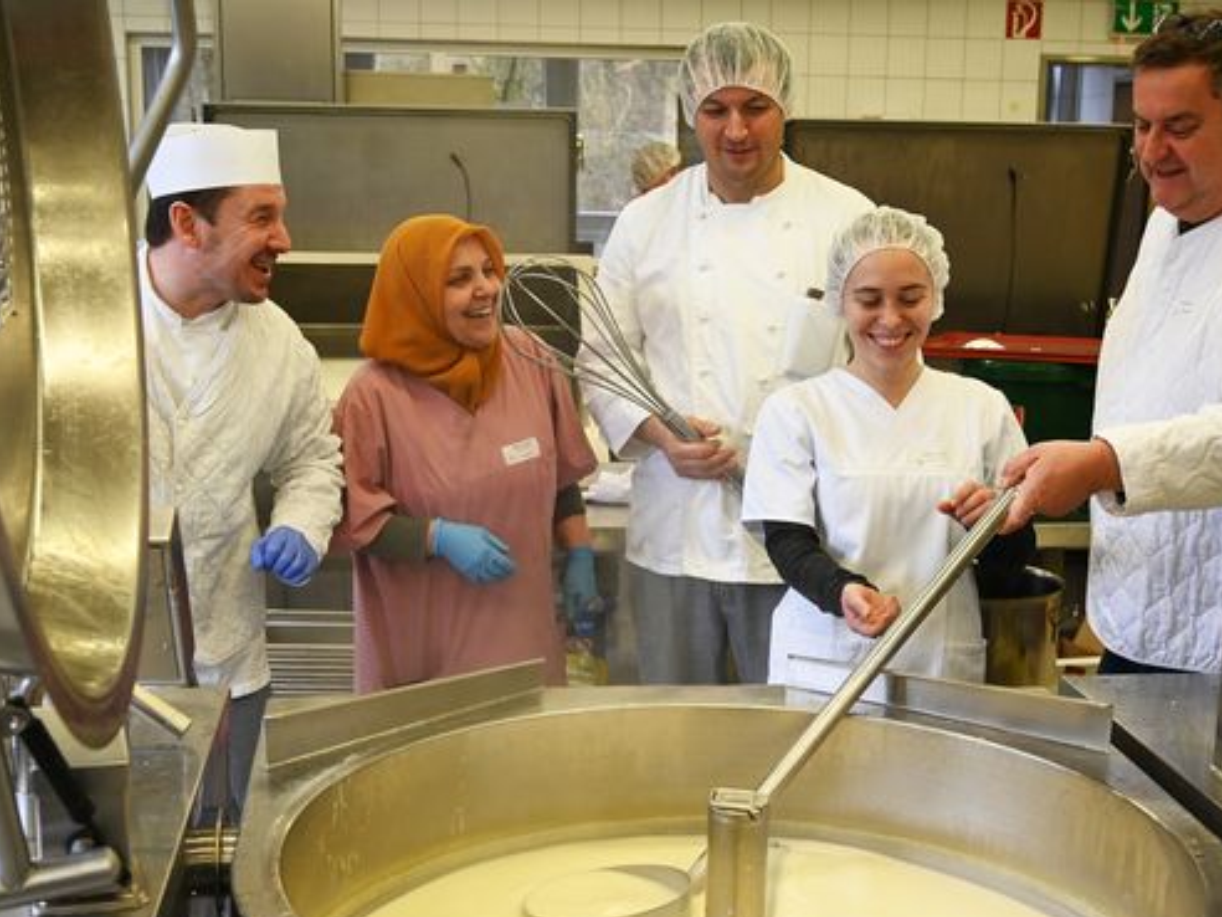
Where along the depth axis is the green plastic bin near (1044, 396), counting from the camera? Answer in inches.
About 195.9 in
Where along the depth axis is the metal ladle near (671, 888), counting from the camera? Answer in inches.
About 111.9 in
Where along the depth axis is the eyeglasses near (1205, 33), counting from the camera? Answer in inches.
About 133.2 in
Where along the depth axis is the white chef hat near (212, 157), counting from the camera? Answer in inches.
About 157.1 in
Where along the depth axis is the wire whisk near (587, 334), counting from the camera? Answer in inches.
About 172.5 in
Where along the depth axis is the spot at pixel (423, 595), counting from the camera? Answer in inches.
About 157.3 in
